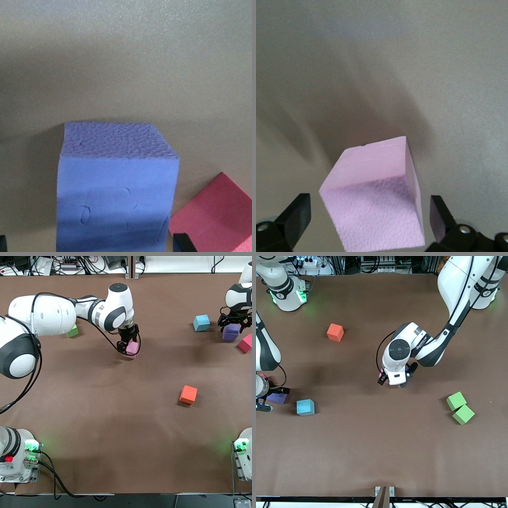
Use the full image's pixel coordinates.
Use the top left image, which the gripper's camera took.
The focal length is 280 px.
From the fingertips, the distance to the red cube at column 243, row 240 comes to 0.09 metres.
